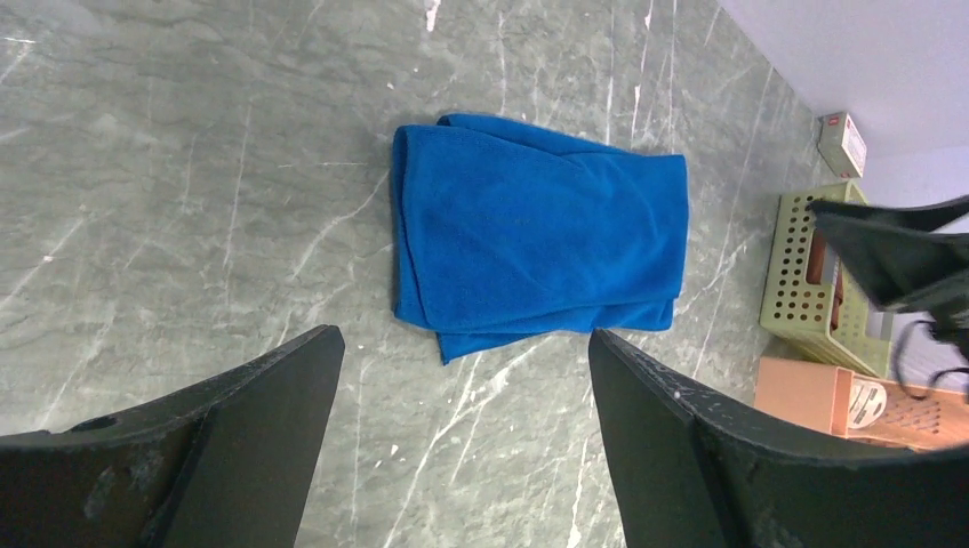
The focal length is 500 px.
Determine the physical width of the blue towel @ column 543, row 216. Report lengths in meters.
0.153 m
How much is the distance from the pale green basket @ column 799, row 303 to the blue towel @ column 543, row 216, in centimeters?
43.4 cm
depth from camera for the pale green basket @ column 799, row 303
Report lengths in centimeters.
61.4 cm
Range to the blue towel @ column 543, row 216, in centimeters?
37.2 cm
